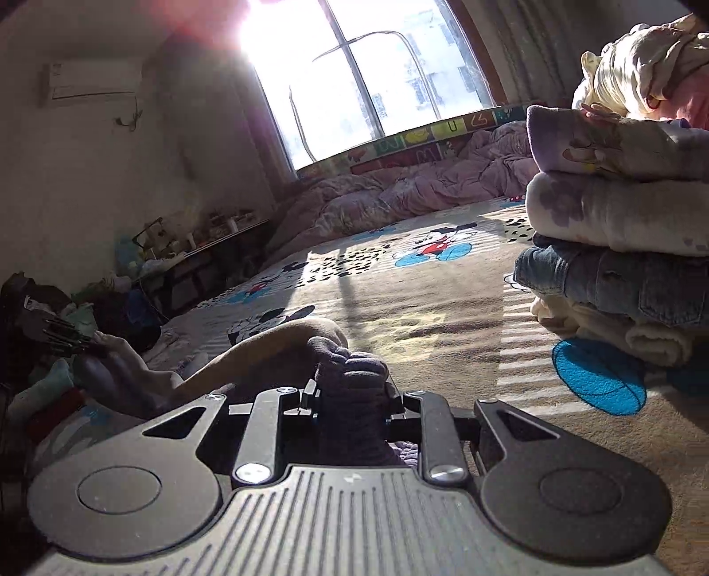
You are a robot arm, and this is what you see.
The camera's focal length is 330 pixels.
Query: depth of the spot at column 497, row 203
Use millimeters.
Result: Around 1083 mm
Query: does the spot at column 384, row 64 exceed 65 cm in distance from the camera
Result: Yes
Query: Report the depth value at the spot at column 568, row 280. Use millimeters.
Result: Around 263 mm
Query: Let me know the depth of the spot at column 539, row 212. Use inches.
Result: Around 11.2 in
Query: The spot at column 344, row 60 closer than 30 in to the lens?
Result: No
